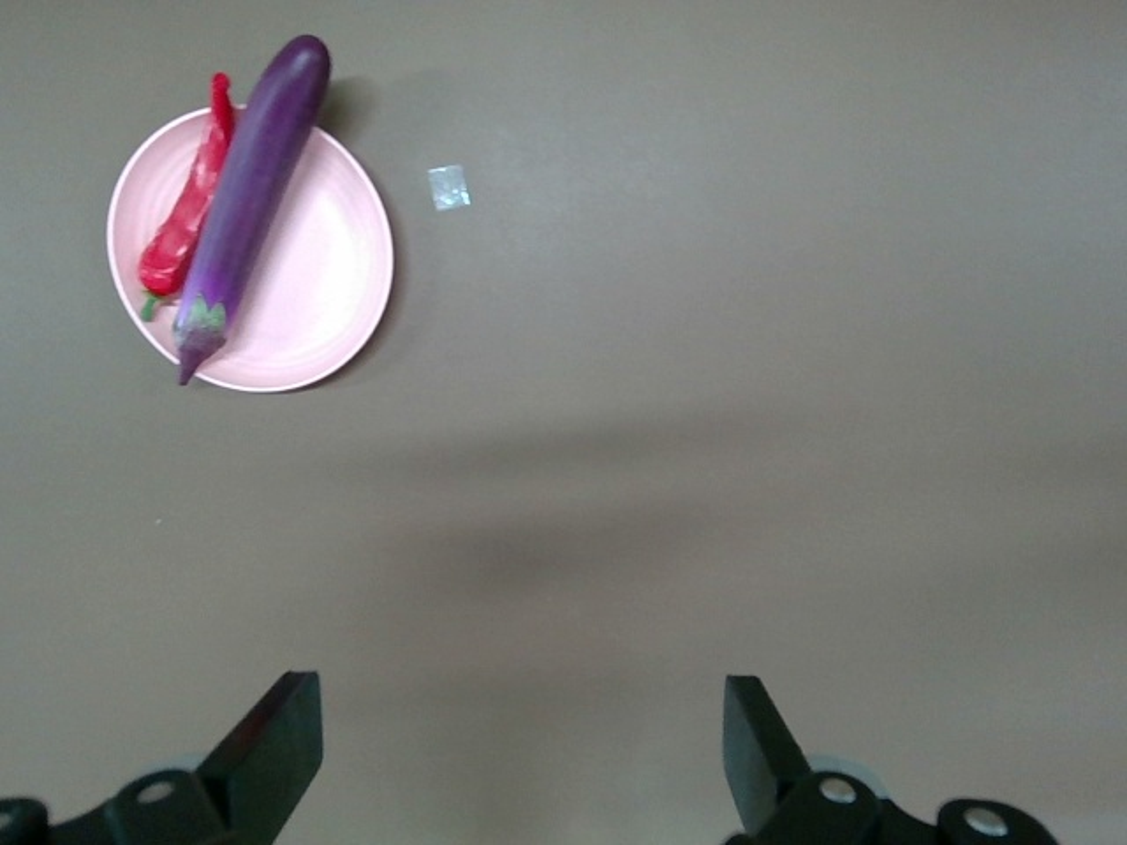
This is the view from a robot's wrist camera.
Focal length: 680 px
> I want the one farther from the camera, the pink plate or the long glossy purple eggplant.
The pink plate.
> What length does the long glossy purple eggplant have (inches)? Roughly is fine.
9 inches.
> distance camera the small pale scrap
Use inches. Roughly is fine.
20 inches.
